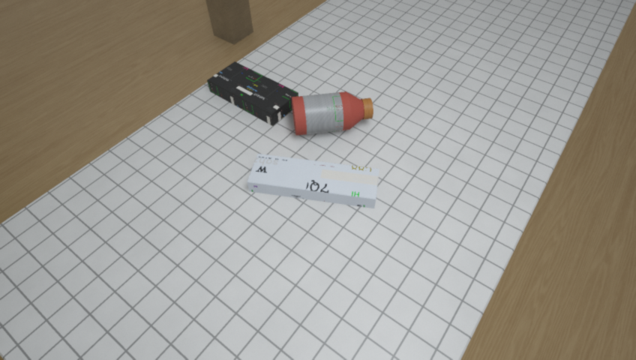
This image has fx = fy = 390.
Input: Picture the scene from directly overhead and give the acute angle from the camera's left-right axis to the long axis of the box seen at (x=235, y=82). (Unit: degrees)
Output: 37°
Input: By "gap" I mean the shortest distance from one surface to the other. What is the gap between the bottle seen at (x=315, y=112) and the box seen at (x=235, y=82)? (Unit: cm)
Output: 1.2 cm
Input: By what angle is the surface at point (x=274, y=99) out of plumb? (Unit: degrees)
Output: 90°
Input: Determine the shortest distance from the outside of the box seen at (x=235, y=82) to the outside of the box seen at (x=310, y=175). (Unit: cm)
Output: 7.4 cm
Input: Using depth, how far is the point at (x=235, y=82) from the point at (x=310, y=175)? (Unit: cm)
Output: 22.2 cm
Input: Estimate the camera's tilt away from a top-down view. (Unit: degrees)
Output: 39°
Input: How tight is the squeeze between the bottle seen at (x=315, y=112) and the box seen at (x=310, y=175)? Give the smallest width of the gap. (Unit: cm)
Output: 4.7 cm
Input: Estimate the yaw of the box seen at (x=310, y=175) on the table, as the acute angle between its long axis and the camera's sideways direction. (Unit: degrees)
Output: 10°
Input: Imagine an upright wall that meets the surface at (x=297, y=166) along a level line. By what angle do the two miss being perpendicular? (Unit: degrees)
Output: 0°
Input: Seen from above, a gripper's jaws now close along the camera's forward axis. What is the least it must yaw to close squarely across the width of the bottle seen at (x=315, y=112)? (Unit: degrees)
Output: 8°
